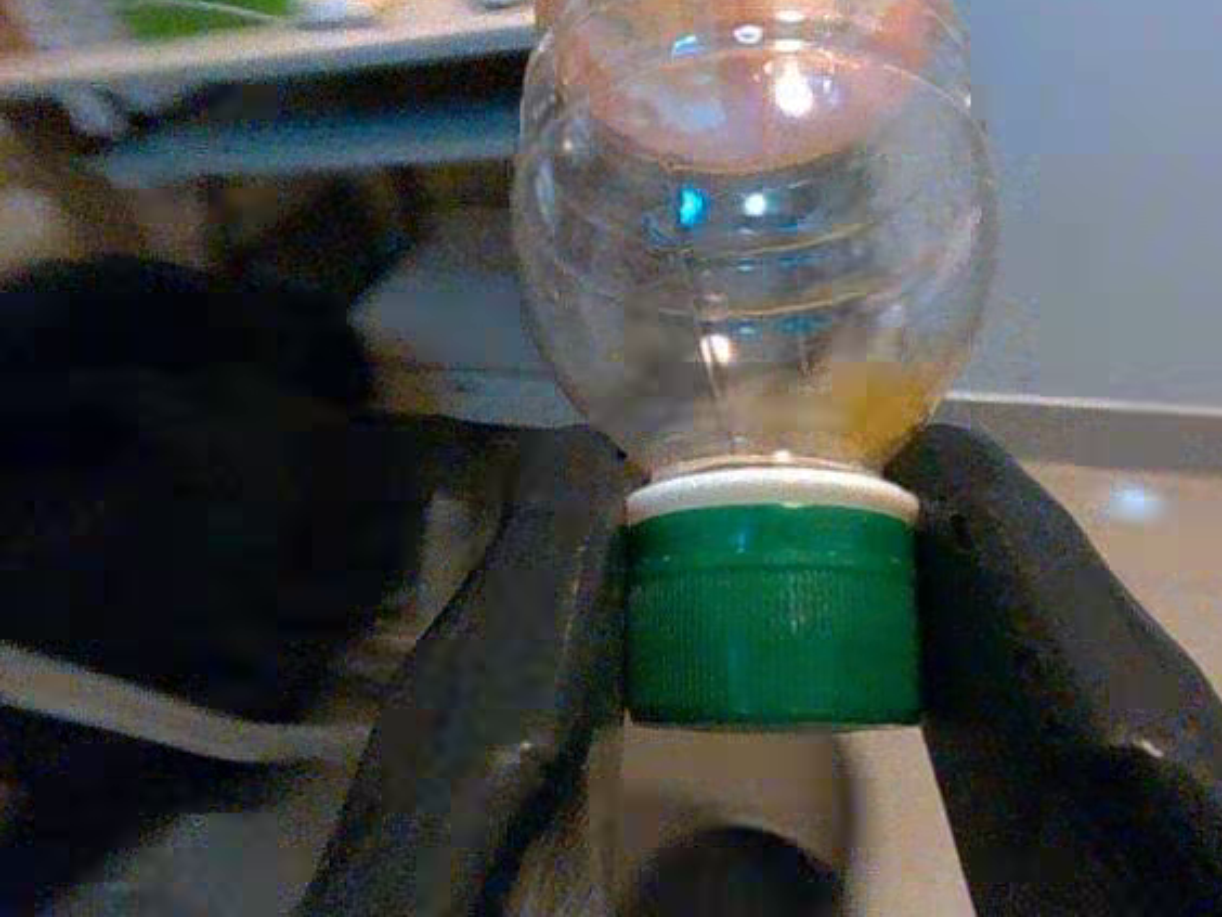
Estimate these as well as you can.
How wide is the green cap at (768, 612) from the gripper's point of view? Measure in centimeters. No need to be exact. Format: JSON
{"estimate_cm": 2}
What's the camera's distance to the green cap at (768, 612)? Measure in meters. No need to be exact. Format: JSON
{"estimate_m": 0.07}
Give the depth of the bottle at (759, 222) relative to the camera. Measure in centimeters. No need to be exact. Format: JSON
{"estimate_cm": 9}
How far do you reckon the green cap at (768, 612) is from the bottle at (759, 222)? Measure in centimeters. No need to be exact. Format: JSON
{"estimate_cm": 4}
